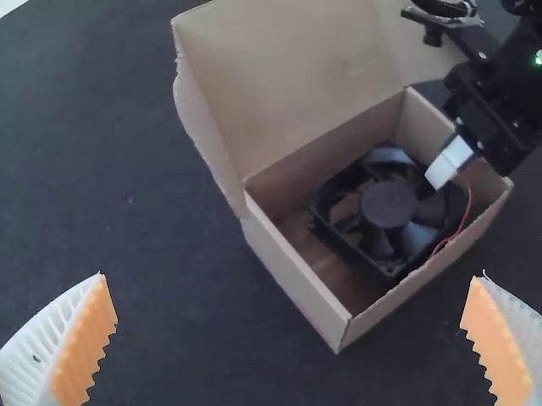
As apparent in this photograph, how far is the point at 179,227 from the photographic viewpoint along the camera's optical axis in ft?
1.37

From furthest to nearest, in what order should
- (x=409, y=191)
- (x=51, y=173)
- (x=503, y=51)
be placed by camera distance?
(x=51, y=173) → (x=409, y=191) → (x=503, y=51)

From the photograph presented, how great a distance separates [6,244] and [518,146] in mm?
473

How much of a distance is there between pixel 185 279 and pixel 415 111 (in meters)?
0.25

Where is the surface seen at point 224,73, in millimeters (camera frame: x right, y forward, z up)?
(-47, 312, 97)

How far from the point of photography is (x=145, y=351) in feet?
1.17

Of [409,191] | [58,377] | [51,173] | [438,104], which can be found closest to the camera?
[58,377]

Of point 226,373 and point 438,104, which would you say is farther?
point 438,104

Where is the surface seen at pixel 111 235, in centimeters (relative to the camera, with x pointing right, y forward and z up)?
(-17.1, 41.2, -2.3)

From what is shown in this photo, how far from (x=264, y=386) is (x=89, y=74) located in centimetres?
44.5

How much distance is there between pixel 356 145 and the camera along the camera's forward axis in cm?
40.2

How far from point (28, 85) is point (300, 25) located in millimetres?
437

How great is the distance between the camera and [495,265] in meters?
0.39

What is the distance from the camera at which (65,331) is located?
3.81 inches

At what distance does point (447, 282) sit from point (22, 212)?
434 millimetres

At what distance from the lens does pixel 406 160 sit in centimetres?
36.8

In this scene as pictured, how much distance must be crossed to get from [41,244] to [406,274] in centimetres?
34.4

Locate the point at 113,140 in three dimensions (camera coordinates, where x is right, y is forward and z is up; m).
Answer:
(-0.195, 0.474, 0.077)

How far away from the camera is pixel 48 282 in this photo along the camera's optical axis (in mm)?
385

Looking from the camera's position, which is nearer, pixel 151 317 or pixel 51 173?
pixel 151 317

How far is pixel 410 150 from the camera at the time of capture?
0.43 meters

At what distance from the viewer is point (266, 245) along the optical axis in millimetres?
353

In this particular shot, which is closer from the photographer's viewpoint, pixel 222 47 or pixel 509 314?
pixel 509 314
